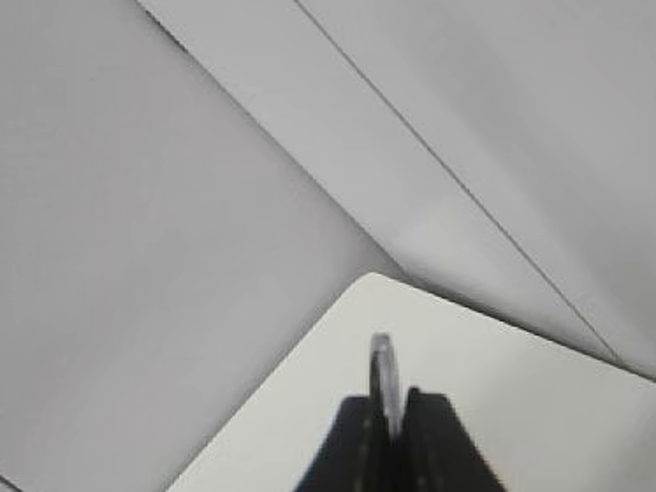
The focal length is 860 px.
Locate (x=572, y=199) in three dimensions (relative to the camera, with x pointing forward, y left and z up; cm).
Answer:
(29.9, -8.6, 1.7)

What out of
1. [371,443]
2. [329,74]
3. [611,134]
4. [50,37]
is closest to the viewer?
[371,443]

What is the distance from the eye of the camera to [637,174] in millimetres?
245

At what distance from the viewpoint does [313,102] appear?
0.505 m

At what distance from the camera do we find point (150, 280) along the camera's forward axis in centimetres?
78.7

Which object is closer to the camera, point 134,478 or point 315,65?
point 315,65

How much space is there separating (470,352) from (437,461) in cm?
45.5

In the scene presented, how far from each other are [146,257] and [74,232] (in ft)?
0.206

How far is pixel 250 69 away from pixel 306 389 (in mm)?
276

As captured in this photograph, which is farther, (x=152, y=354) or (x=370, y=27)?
(x=152, y=354)

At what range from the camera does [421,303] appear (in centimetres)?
66.4

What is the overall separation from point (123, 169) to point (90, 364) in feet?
0.571

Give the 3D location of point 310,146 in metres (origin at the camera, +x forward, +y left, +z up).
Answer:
(0.648, 0.013, 0.074)

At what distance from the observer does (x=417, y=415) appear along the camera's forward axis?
0.107 meters

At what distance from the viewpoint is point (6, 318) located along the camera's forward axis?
2.473 feet

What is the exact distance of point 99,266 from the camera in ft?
2.531

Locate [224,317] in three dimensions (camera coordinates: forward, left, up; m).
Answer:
(0.812, 0.096, -0.066)

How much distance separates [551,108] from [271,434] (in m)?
0.508

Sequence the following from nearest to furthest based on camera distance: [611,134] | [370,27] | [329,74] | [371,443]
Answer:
[371,443] → [611,134] → [370,27] → [329,74]

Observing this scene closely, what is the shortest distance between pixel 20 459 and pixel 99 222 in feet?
0.711

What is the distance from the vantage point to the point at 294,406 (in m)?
0.716

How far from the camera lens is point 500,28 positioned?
0.785ft

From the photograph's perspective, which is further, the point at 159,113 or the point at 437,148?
the point at 159,113
